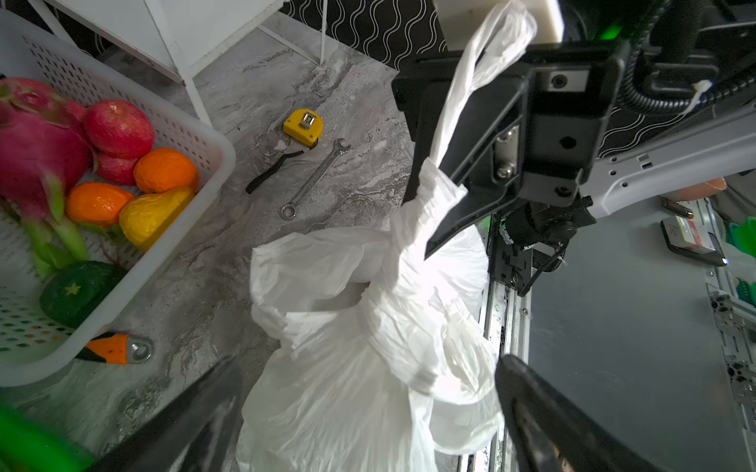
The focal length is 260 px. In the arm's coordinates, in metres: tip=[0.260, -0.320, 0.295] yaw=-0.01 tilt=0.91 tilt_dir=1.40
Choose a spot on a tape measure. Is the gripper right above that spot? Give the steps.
Tape measure: at (303, 125)
Going straight down, the gripper lands at: (325, 358)
Gap right in the image ≈ -0.059 m
Gap up in the image ≈ 0.331 m
Image right, in the arm's axes = (cos(yaw), sin(yaw)) = (cos(-0.01), sin(-0.01)) = (1.000, -0.010)
Image up, in the arm's axes = (-sin(yaw), cos(yaw)) = (0.010, 1.000)
Move = gap right × image right + gap up × image up = -0.059 × (1.000, -0.010) + 0.331 × (0.010, 1.000) = (-0.056, 0.332) m
Target = tip + move = (0.260, -0.320) + (-0.056, 0.332) = (0.204, 0.012) m
Length of the move = √((-0.056)² + 0.332²) = 0.337 m
Lined up (within 0.02 m)? 0.337 ≥ 0.02, so no
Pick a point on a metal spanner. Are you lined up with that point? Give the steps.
Metal spanner: at (289, 209)
Going straight down, the gripper lands at: (325, 358)
Gap right in the image ≈ -0.068 m
Gap up in the image ≈ 0.195 m
Image right, in the arm's axes = (cos(yaw), sin(yaw)) = (cos(-0.01), sin(-0.01)) = (1.000, -0.010)
Image up, in the arm's axes = (-sin(yaw), cos(yaw)) = (0.010, 1.000)
Move = gap right × image right + gap up × image up = -0.068 × (1.000, -0.010) + 0.195 × (0.010, 1.000) = (-0.066, 0.196) m
Target = tip + move = (0.260, -0.320) + (-0.066, 0.196) = (0.194, -0.124) m
Length of the move = √((-0.066)² + 0.196²) = 0.207 m
Lined up (within 0.02 m)? 0.207 ≥ 0.02, so no
